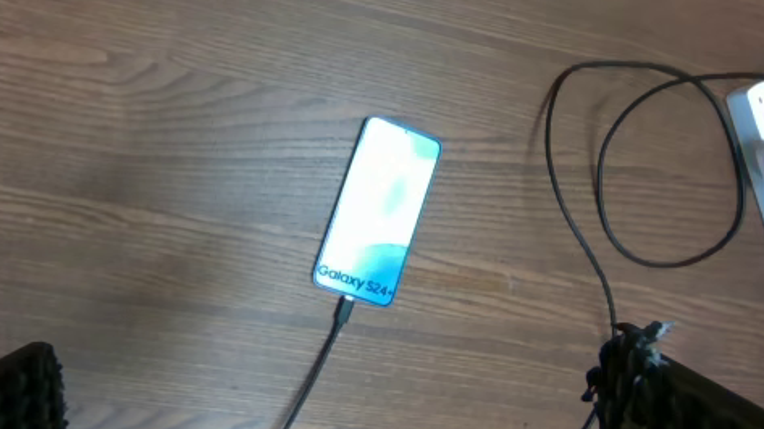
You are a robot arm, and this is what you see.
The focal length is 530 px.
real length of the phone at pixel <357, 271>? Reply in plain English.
close to 15.7 cm
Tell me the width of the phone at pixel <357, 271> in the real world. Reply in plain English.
I'd estimate 7.3 cm.
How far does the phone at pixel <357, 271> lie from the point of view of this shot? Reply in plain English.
45.9 cm or so.
